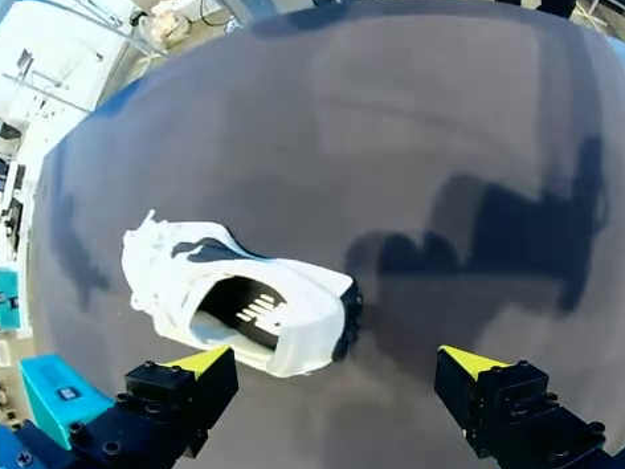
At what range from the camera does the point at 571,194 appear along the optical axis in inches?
7.66

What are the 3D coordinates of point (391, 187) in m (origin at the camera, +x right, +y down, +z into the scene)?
(0.074, -0.045, 0.256)

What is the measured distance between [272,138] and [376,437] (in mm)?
344

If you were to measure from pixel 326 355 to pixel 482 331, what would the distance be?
0.500 feet

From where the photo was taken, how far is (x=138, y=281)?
252mm

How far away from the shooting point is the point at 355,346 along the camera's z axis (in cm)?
24.8

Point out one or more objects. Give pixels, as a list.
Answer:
- shoe (233, 300)

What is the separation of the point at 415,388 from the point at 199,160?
360 mm

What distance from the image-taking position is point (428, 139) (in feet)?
0.819

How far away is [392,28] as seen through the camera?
0.277 meters

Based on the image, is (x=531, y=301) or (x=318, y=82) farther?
(x=318, y=82)

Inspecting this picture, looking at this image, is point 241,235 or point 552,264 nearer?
point 552,264

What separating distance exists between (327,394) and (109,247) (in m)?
0.411

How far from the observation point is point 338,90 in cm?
28.6

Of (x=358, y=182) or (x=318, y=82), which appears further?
(x=318, y=82)

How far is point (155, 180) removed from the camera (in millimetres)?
359

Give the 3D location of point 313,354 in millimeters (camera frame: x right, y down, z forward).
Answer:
(-1, 74, 163)

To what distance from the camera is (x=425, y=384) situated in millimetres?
222
